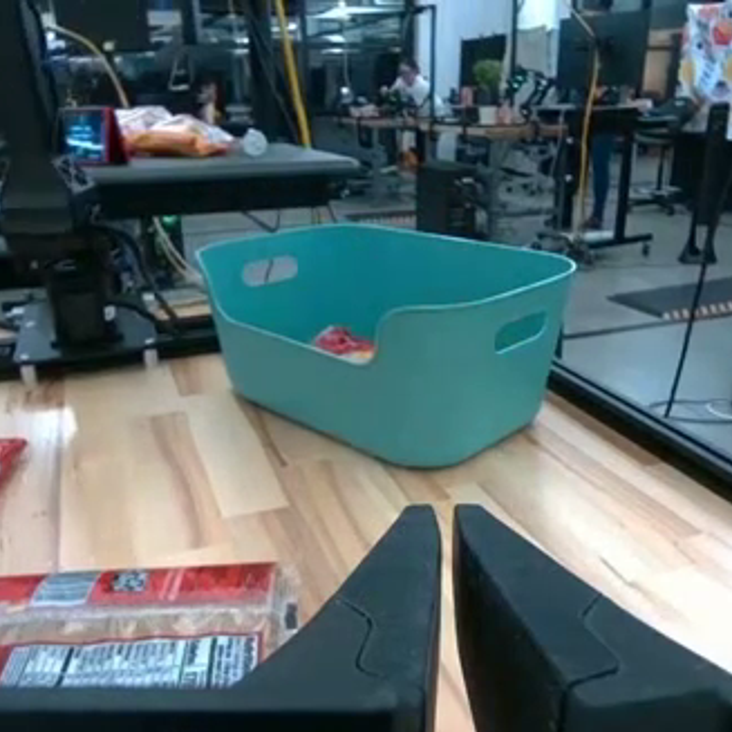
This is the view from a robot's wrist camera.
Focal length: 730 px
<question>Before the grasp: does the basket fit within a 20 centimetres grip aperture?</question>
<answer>No</answer>
